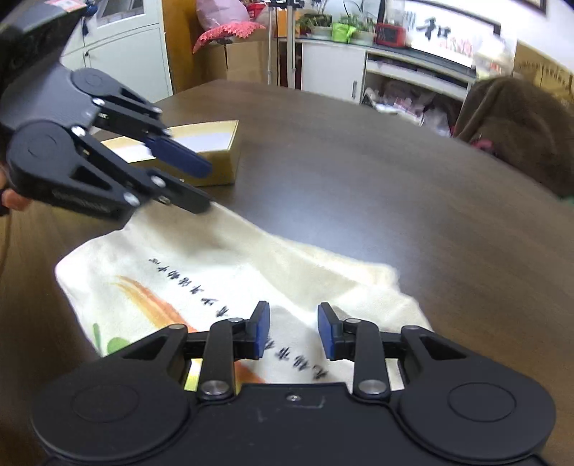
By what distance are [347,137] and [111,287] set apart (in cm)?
36.7

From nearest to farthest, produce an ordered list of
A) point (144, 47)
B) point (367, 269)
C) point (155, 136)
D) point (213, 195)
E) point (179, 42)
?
point (155, 136) < point (367, 269) < point (213, 195) < point (144, 47) < point (179, 42)

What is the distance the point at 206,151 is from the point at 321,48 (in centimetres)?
158.1

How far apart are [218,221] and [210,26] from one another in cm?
188.9

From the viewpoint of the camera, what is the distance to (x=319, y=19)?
4.373 feet

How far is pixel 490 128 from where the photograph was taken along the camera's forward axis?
2.411 ft

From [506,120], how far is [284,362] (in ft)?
3.616

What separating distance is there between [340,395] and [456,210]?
29.5 cm

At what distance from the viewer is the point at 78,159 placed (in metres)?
0.095

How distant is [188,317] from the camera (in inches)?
6.84

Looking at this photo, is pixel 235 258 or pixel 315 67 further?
pixel 315 67

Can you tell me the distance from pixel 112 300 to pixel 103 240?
2.96 inches

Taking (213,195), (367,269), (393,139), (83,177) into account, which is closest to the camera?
(83,177)

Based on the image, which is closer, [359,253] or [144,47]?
[359,253]

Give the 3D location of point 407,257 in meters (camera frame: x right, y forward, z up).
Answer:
(0.098, 0.224, -0.010)

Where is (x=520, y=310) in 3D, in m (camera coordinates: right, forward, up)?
(0.212, 0.183, -0.061)

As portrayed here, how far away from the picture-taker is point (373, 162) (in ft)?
1.097

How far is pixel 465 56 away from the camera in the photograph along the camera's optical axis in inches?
48.07

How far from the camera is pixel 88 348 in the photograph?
0.490ft

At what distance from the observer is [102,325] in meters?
0.161

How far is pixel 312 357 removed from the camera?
14.9 centimetres

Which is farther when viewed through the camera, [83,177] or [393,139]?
[393,139]

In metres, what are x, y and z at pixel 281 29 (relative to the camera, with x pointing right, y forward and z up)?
(-0.093, 1.280, 1.362)
